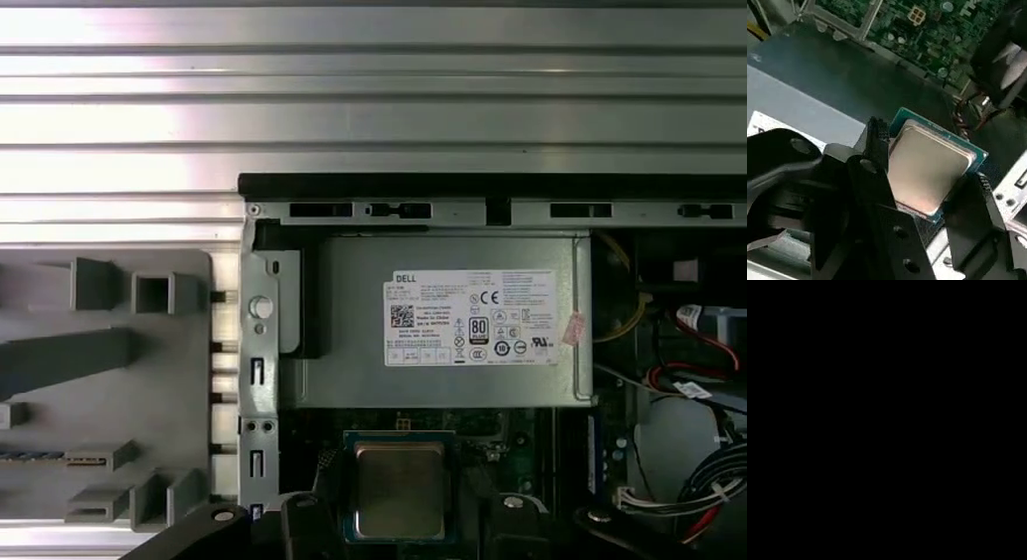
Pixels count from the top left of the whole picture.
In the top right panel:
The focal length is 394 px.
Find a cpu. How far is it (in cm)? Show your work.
Location: (927, 164)
Edge pixels: (904, 204), (944, 129)
Apparent size = √((944 - 904)² + (204 - 129)²) = 85 px
Real size ≈ 3.4 cm
Depth = focal length · real size / apparent size = 394 · 3.4 / 85 = 15.8 cm
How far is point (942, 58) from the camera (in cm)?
31.7
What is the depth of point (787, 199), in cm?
10.4
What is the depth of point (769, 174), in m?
0.092
